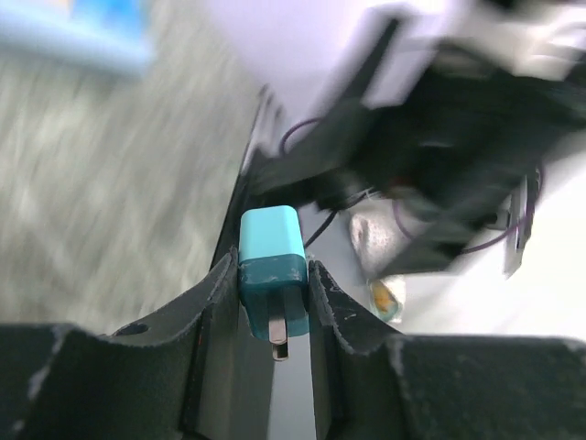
<question>Quick one: depth of pixel 218,220 in centimetres?</question>
<answer>39.1</answer>
<question>Can you measure pixel 15,233 to pixel 218,220 in centimetres?</question>
<answer>20.3</answer>
<question>Ranking pixel 424,362 and pixel 15,233 by distance from the camera, which comes out farther?</question>
<answer>pixel 15,233</answer>
<question>Could you estimate how far pixel 182,222 is from the camera in centimetres?</question>
<answer>33.8</answer>
<question>Does pixel 466,21 sit beyond the 8.5 cm mark from the camera? Yes or no?</question>
<answer>Yes</answer>
<question>How far off is pixel 307,227 from whoever took this picture in centimetres?</question>
<answer>61.7</answer>
